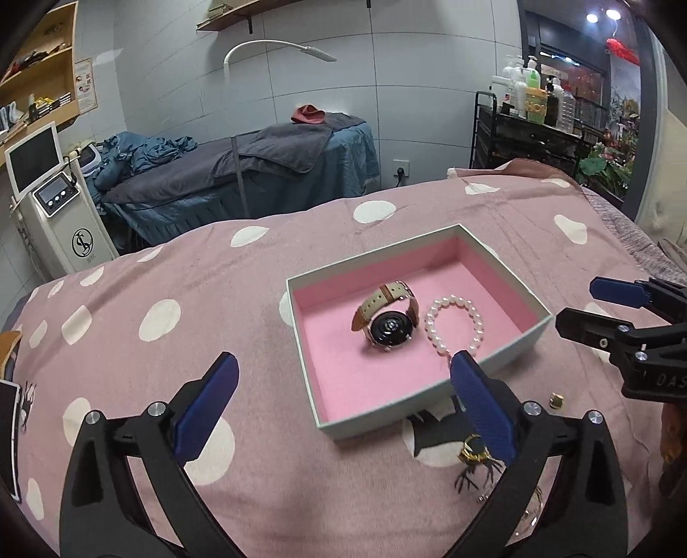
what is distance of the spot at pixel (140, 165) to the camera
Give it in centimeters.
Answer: about 116.2 cm
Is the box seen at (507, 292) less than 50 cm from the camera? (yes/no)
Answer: yes
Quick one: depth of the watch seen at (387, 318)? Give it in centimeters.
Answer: about 24.4 cm
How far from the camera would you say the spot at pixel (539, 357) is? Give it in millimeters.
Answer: about 183 mm
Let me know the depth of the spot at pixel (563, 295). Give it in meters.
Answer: about 0.218 m
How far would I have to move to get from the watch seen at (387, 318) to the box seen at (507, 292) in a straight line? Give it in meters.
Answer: about 0.120 m
